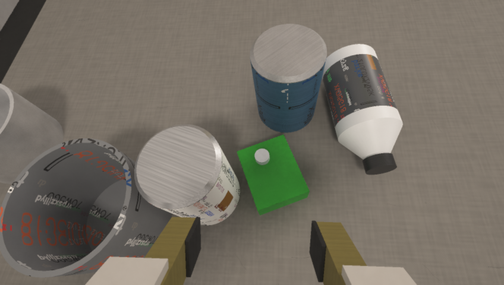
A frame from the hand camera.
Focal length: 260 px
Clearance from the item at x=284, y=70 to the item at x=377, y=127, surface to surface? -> ~11 mm
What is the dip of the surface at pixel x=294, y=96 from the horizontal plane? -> ~90 degrees
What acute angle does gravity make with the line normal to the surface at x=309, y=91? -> ~90 degrees
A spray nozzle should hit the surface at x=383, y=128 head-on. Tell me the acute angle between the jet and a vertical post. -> ~37 degrees
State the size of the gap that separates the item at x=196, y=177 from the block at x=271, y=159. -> ~10 mm
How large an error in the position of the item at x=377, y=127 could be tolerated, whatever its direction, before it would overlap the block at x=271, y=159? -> ~54 mm
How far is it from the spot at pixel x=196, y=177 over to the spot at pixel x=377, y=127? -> ~181 mm
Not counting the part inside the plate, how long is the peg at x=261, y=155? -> ~9 mm
